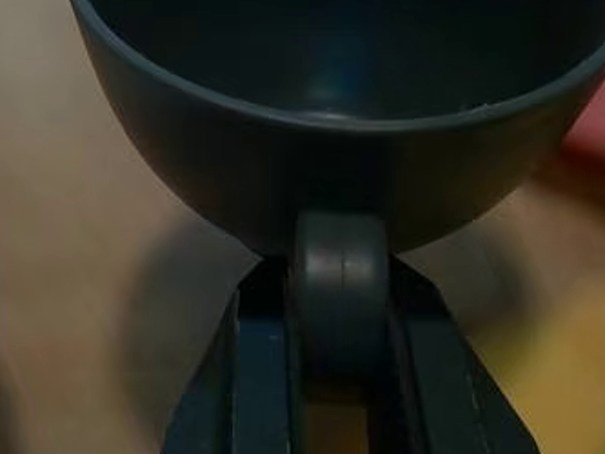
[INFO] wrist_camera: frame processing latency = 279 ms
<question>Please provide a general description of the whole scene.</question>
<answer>A dark, rounded cup-like vessel is seen close up, with the dark jaws of a gripper at its near side. Behind it is a blurred, tan surface, with a red area at the right edge and a yellow area at the lower right.</answer>
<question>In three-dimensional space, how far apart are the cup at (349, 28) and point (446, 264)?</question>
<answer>5.8 centimetres</answer>
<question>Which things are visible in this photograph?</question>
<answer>A dark cup-like vessel, dark gripper jaws, a tan surface, and blurred red and yellow areas are visible.</answer>
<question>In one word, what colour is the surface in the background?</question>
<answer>Tan</answer>
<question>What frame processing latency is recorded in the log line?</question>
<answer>The recorded frame processing latency is 279 ms.</answer>
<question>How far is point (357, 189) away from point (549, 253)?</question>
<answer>9.3 centimetres</answer>
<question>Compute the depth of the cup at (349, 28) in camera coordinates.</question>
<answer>16.5 centimetres</answer>
